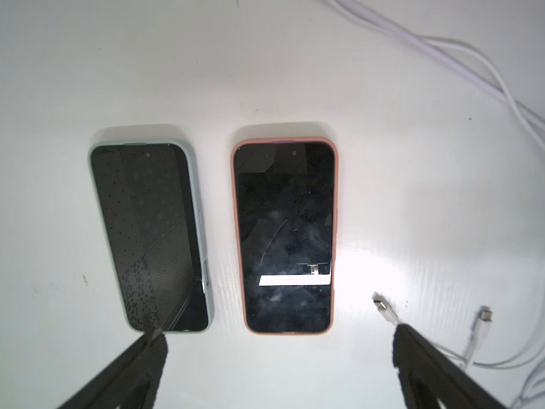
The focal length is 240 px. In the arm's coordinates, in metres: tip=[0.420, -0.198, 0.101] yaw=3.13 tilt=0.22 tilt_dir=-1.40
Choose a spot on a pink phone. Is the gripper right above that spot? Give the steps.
Pink phone: at (284, 236)
Going straight down, the gripper lands at: (286, 250)
Gap right in the image ≈ -0.001 m
Gap up in the image ≈ 0.010 m
Image right, in the arm's axes = (cos(yaw), sin(yaw)) = (cos(3.13), sin(3.13)) = (-1.000, 0.012)
Image up, in the arm's axes = (-sin(yaw), cos(yaw)) = (-0.012, -1.000)
Move = gap right × image right + gap up × image up = -0.001 × (-1.000, 0.012) + 0.010 × (-0.012, -1.000) = (0.001, -0.010) m
New position = tip + move = (0.420, -0.198) + (0.001, -0.010) = (0.421, -0.208) m
Length of the move = √(0.001² + (-0.010)²) = 0.010 m
Lined up (within 0.02 m)? 0.010 < 0.02, so yes
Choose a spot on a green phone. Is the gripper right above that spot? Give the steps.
Green phone: at (149, 236)
Going straight down, the gripper lands at: (286, 250)
Gap right in the image ≈ -0.104 m
Gap up in the image ≈ 0.008 m
Image right, in the arm's axes = (cos(yaw), sin(yaw)) = (cos(3.13), sin(3.13)) = (-1.000, 0.012)
Image up, in the arm's axes = (-sin(yaw), cos(yaw)) = (-0.012, -1.000)
Move = gap right × image right + gap up × image up = -0.104 × (-1.000, 0.012) + 0.008 × (-0.012, -1.000) = (0.104, -0.009) m
New position = tip + move = (0.420, -0.198) + (0.104, -0.009) = (0.524, -0.207) m
Length of the move = √(0.104² + (-0.009)²) = 0.104 m
Lined up (within 0.02 m)? 0.104 ≥ 0.02, so no
